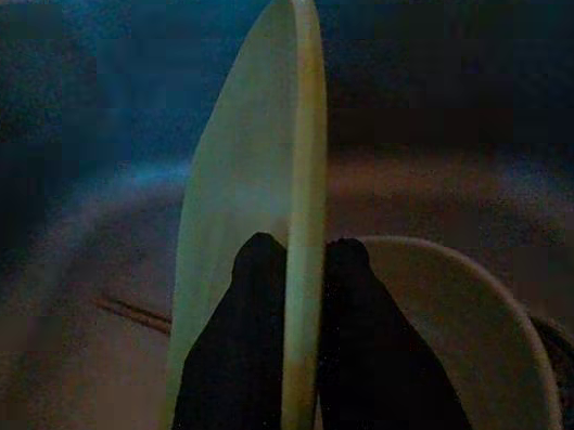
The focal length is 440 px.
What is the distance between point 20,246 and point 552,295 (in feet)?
1.25

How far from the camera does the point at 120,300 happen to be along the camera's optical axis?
31.6 centimetres

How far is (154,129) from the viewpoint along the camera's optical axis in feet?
1.16

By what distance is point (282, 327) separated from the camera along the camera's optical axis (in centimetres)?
6.8

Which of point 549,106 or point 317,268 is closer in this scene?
point 317,268

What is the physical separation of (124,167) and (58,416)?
196mm

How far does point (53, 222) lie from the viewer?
0.34 metres

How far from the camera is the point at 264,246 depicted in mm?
87

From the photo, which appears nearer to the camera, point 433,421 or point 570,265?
point 433,421

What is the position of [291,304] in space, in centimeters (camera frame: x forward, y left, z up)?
(6.6, -0.1, -1.4)

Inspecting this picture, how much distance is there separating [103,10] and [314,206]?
0.29 meters

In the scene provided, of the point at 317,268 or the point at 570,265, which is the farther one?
the point at 570,265

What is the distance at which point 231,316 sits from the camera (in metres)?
0.07

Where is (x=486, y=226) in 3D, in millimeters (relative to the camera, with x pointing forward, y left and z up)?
(330, -150, -9)

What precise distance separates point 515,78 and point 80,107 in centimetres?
31.2

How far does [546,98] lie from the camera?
0.29 m

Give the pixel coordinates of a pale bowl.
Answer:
[467,348]

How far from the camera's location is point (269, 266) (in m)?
0.08
